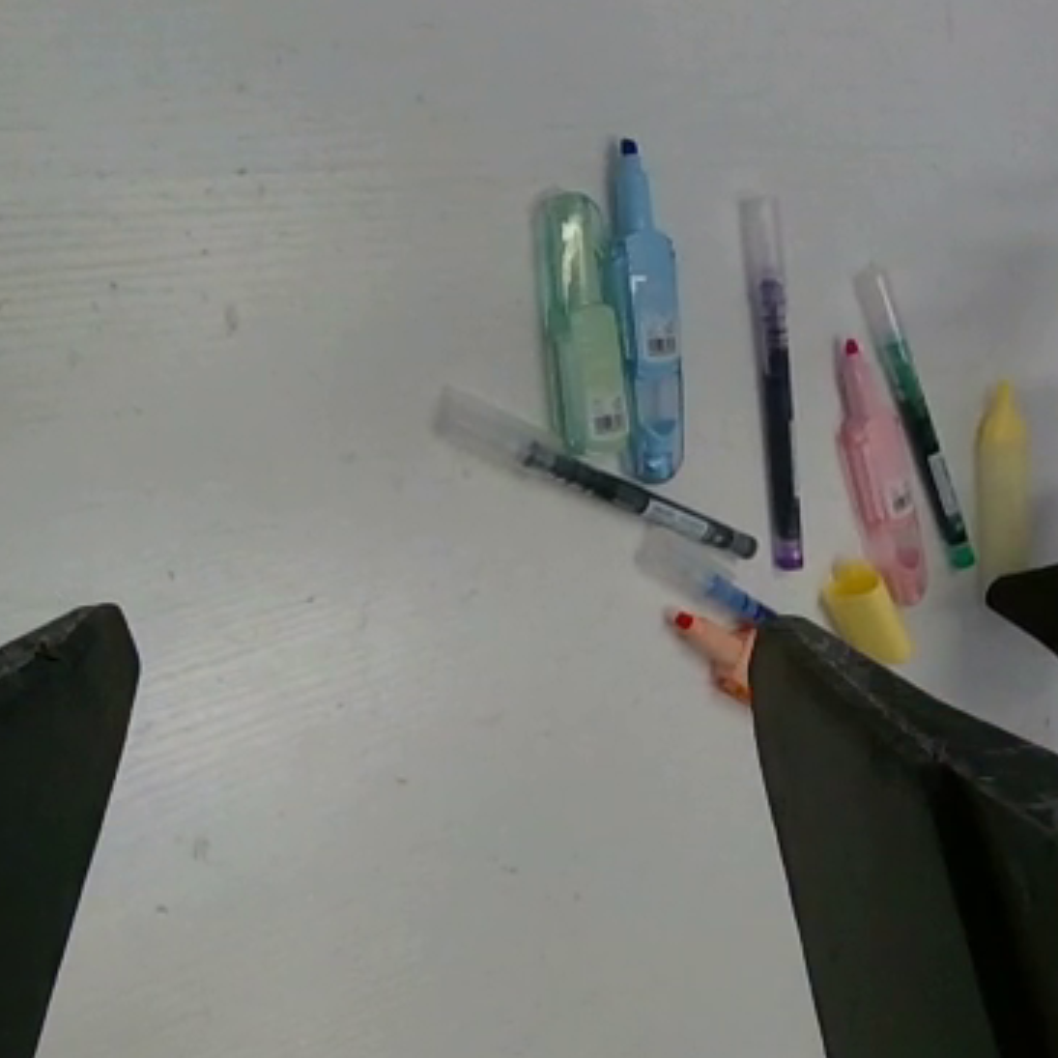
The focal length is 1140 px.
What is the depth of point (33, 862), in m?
0.121
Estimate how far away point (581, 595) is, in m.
0.395
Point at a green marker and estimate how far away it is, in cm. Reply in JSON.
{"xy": [876, 291], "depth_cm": 46.1}
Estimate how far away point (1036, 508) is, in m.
0.538
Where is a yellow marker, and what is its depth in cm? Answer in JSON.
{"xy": [1004, 473], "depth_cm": 50.8}
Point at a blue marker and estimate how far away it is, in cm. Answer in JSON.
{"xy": [644, 276], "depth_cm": 38.2}
